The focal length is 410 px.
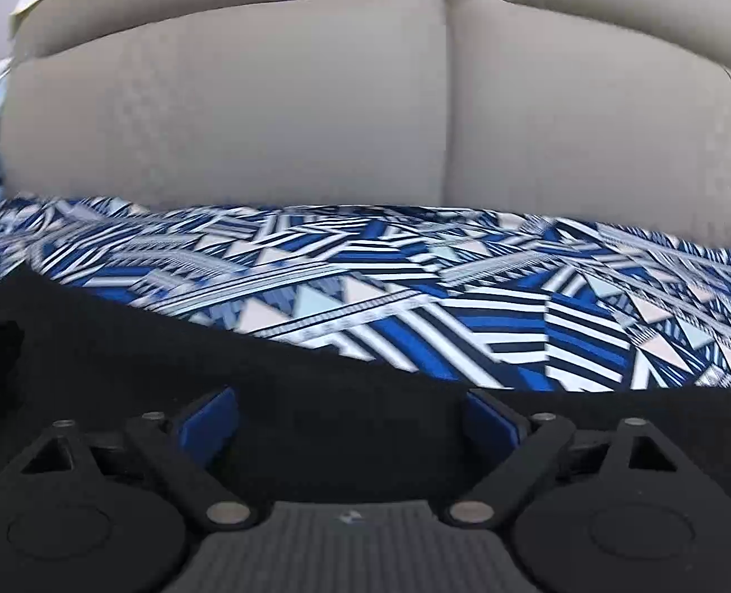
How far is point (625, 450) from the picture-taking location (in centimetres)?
7.1

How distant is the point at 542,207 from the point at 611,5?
0.27 m

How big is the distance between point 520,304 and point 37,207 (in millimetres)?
571

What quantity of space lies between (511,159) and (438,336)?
268mm

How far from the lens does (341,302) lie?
22.9 cm

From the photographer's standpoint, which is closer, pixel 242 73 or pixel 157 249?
pixel 157 249

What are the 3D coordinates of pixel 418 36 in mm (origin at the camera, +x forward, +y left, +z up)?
(375, -57, 271)

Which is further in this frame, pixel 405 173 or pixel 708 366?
pixel 405 173

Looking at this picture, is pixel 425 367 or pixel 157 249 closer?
pixel 425 367

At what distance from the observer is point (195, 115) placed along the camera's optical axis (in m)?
0.39

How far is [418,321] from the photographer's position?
0.22m

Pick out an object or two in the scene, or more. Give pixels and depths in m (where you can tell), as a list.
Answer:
- patterned cloth (412, 293): 0.240 m
- black pants (299, 383)

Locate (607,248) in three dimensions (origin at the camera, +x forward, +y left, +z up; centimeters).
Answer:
(33.0, -21.8, 4.3)

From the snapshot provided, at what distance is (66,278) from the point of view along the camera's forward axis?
0.25 meters

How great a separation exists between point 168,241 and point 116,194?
204 mm

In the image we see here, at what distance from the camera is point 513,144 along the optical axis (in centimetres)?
38.6

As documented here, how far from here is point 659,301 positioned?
0.24 meters

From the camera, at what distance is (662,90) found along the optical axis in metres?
0.33
